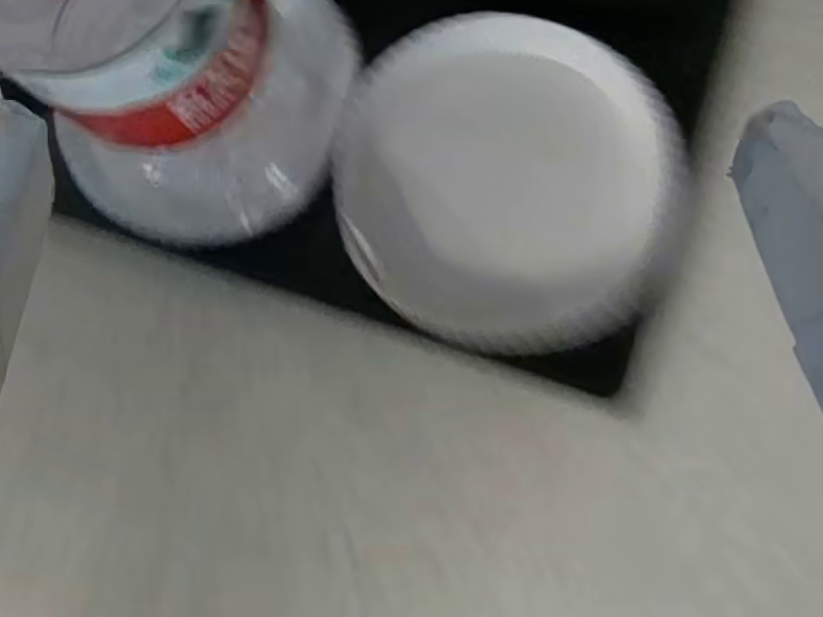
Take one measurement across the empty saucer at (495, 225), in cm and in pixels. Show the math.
Physical size ~ 9.3 cm
Opposite edges: (456, 344), (562, 26)
Apparent size = sqrt((562 - 456)**2 + (344 - 26)**2) = 335 px
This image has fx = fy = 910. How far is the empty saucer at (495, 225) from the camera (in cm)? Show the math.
Depth = focal length * physical size / apparent size = 910 * 9.3 / 335 = 25.3 cm
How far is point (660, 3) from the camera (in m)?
0.253
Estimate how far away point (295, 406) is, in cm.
25.6
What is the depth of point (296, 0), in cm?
26.4
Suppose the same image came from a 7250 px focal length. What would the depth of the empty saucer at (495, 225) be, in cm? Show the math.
Depth = focal length * physical size / apparent size = 7250 * 9.3 / 335 = 201.3 cm
